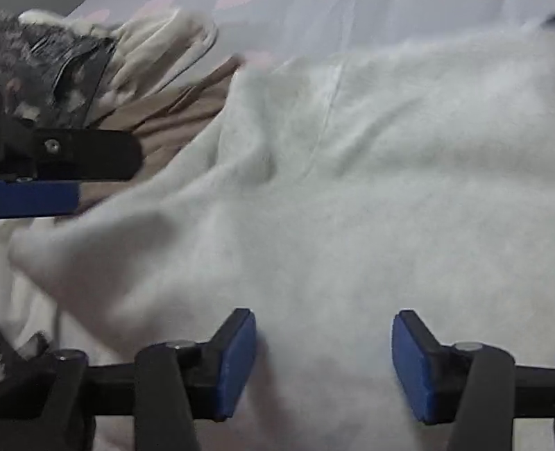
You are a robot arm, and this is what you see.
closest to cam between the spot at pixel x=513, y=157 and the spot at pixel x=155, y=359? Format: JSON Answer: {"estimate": "spot at pixel x=155, y=359"}
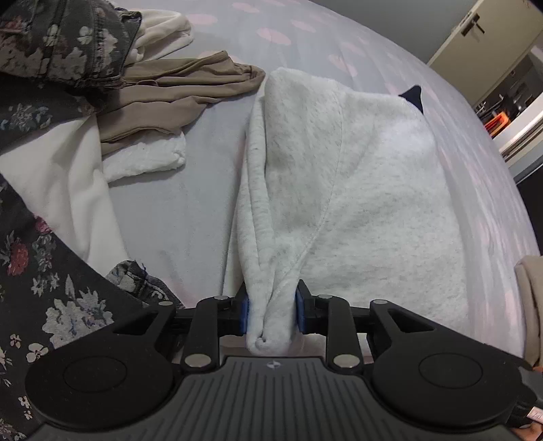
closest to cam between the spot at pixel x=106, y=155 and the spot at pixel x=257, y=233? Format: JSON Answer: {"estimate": "spot at pixel x=257, y=233"}
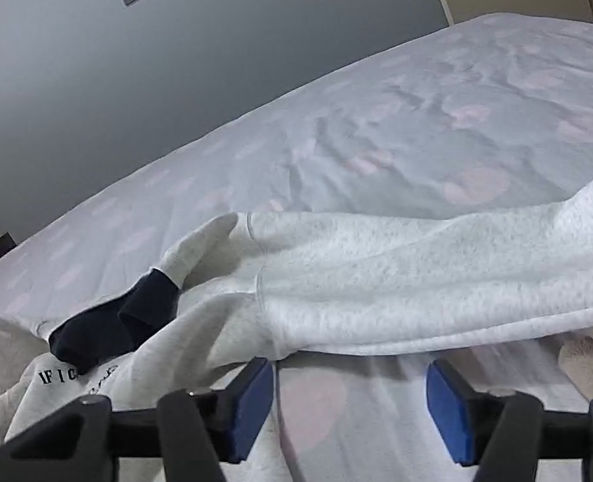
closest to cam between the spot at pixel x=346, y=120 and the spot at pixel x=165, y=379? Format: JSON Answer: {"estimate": "spot at pixel x=165, y=379"}
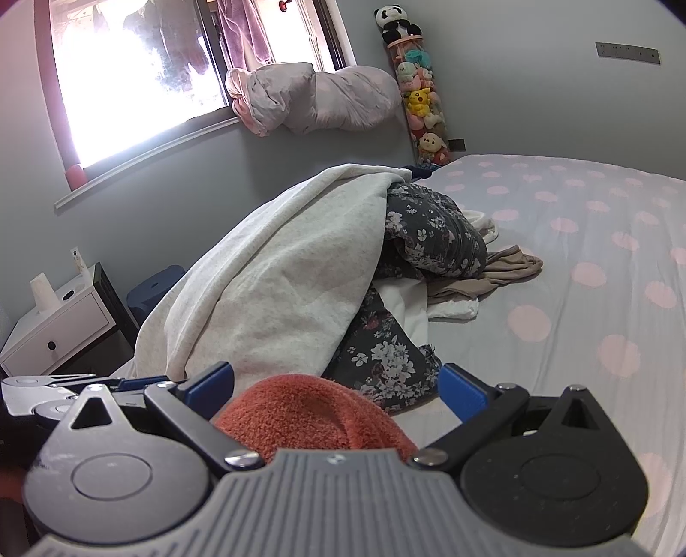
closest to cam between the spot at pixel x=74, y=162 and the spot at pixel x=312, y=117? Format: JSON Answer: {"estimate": "spot at pixel x=74, y=162"}
